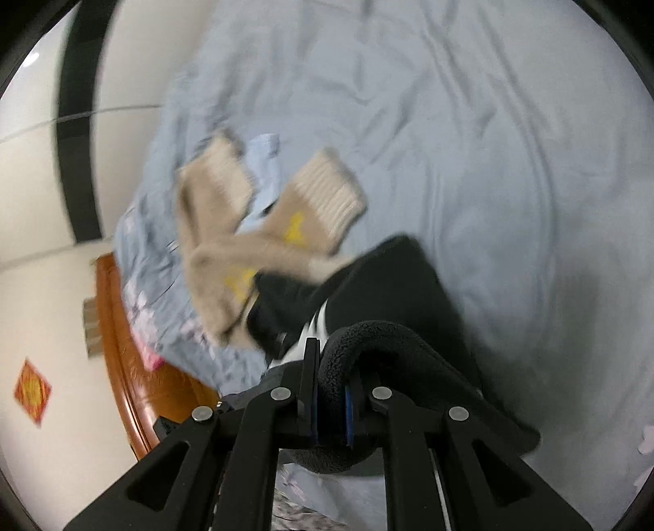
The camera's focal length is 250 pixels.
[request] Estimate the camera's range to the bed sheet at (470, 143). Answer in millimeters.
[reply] The z-distance from the camera to the bed sheet at (470, 143) is 124 millimeters.
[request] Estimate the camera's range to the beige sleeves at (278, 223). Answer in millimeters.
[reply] The z-distance from the camera to the beige sleeves at (278, 223) is 280 millimeters.
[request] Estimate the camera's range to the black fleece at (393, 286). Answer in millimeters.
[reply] The z-distance from the camera to the black fleece at (393, 286) is 167 millimeters.
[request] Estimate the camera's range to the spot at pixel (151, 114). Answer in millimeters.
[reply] The z-distance from the camera to the spot at pixel (151, 114) is 927 millimeters.
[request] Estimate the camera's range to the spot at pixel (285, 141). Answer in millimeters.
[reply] The z-distance from the camera to the spot at pixel (285, 141) is 243 millimeters.
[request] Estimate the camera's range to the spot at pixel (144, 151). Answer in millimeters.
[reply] The z-distance from the camera to the spot at pixel (144, 151) is 1094 millimeters.
